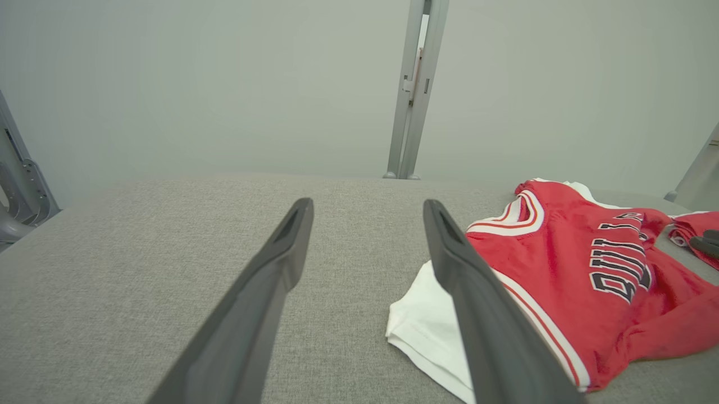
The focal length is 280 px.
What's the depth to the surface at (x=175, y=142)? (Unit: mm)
710

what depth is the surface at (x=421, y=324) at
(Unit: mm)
211

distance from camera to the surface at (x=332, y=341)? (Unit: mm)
203

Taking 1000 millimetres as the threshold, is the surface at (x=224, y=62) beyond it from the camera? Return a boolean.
false

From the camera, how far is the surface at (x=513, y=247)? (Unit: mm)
276

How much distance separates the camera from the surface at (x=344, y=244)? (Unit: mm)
295

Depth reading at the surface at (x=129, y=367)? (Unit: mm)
176

